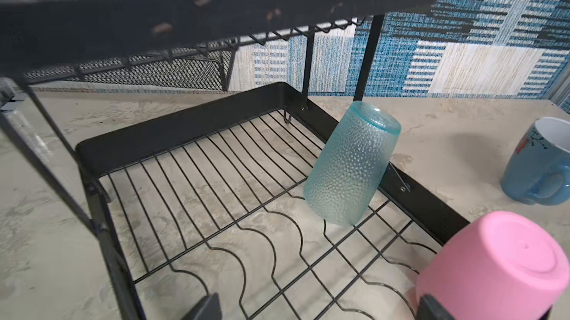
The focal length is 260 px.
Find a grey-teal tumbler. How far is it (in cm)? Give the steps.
Location: (345, 177)
Opposite edges: (324, 218), (380, 109)
Apparent size = √((380 − 324)² + (218 − 109)²) = 123 px
Actual size ≈ 13.4 cm
Depth = focal length × actual size / apparent size = 260 × 13.4 / 123 = 28.3 cm
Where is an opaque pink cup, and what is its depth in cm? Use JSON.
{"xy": [496, 276], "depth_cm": 17.4}
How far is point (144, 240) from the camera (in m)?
0.274
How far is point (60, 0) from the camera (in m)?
0.071
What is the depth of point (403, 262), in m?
0.286
